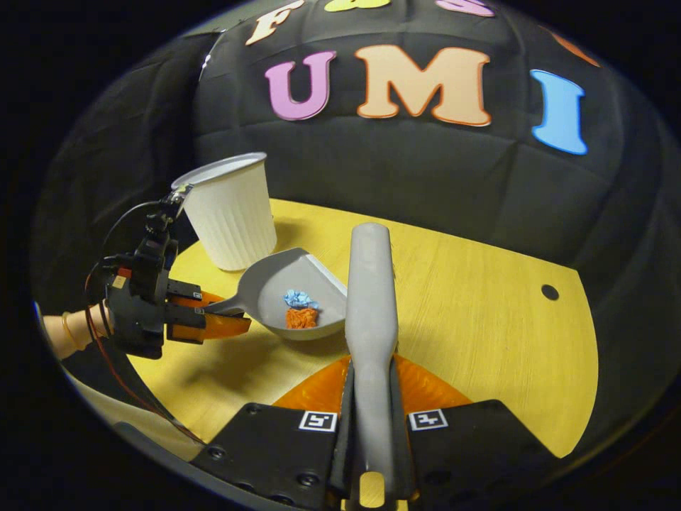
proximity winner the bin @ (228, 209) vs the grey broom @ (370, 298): grey broom
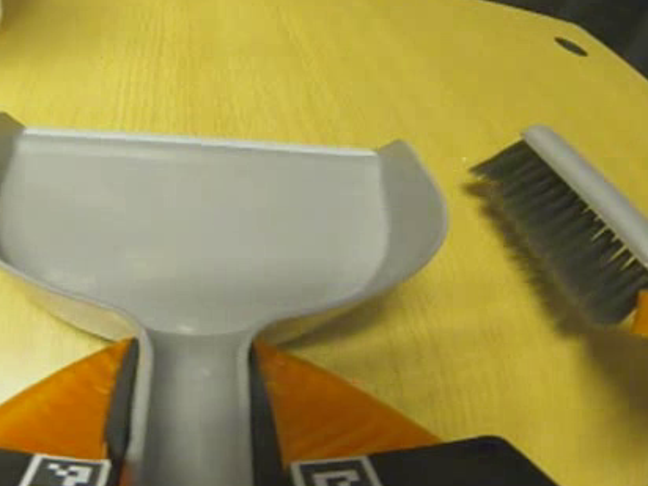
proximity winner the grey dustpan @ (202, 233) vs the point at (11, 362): point at (11, 362)
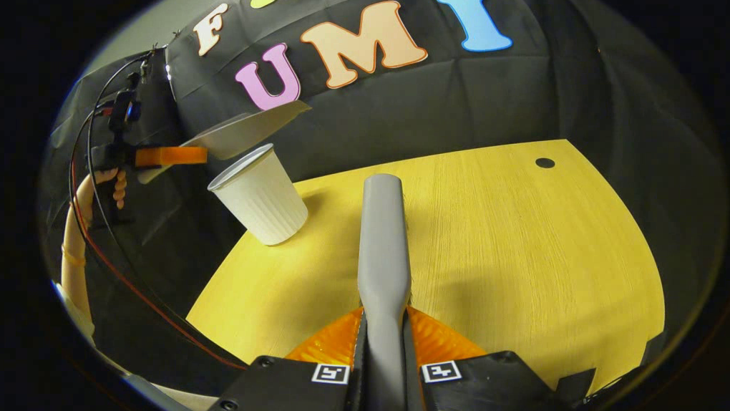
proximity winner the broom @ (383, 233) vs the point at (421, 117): broom @ (383, 233)
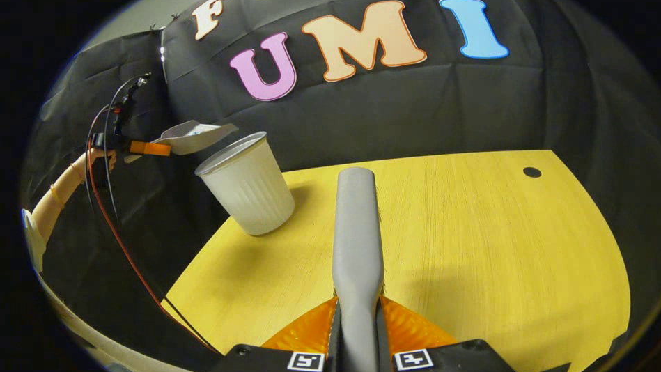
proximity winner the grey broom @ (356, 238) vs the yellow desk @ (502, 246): grey broom
